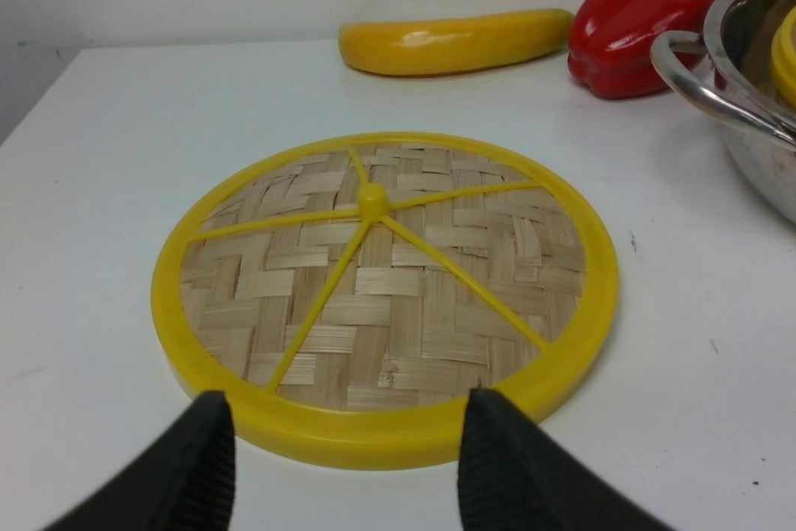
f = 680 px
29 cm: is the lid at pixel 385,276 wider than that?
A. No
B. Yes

A

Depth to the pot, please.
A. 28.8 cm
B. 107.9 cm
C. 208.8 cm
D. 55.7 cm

A

